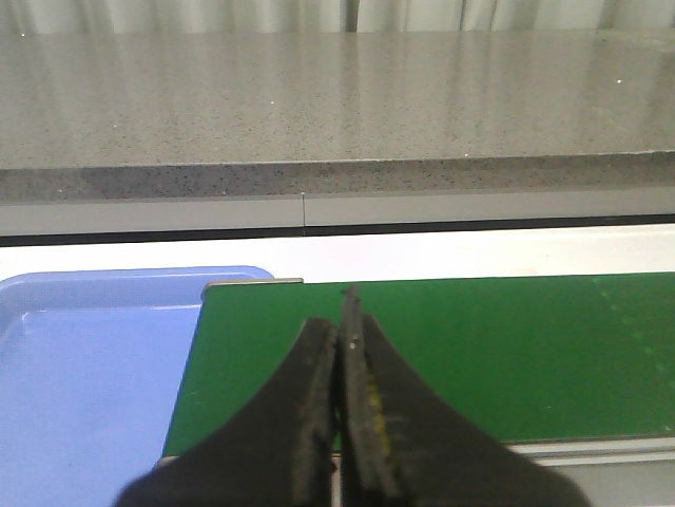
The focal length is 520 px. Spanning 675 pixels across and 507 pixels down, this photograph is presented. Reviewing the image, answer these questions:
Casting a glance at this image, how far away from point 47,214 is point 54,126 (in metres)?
0.125

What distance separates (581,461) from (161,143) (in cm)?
49.9

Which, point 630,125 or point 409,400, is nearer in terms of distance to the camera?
point 409,400

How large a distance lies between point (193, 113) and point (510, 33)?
2.333ft

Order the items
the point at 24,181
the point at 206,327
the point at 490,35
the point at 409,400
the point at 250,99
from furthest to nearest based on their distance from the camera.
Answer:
the point at 490,35
the point at 250,99
the point at 24,181
the point at 206,327
the point at 409,400

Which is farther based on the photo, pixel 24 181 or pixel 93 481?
pixel 24 181

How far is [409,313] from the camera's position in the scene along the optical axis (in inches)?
14.99

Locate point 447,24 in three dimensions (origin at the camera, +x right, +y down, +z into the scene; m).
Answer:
(0.223, -0.419, 1.063)

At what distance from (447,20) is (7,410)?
3.253 ft

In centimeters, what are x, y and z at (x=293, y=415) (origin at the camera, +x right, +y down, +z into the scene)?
(-0.6, 2.7, 7.5)

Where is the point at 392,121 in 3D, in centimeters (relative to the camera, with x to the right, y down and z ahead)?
(6.8, -13.5, 64.6)

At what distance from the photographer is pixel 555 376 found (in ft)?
1.078

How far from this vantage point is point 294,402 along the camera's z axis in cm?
7.9

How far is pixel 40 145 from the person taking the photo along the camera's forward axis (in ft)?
1.904

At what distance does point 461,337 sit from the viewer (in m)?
0.359

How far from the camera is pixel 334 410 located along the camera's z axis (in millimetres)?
100

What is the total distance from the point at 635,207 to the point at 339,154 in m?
0.343

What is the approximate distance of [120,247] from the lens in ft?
1.896

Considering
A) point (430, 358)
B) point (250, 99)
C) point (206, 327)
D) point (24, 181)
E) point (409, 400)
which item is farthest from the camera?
point (250, 99)

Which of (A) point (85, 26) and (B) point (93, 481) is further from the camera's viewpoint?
(A) point (85, 26)

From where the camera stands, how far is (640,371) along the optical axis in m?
0.332

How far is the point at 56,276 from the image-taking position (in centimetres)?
48.0
